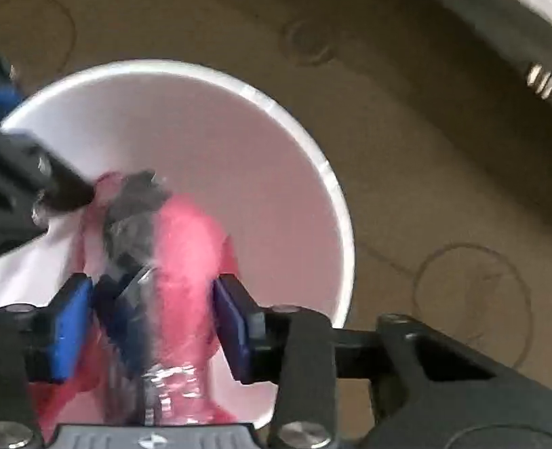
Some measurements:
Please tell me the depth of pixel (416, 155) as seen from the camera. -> ~40.2 cm.
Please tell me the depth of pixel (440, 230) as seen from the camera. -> ~38.2 cm.
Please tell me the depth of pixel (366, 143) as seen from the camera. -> ~39.9 cm.
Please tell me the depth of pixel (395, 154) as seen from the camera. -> ~40.0 cm.
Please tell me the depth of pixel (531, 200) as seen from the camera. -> ~40.4 cm.
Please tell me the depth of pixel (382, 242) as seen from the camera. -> ~36.7 cm.
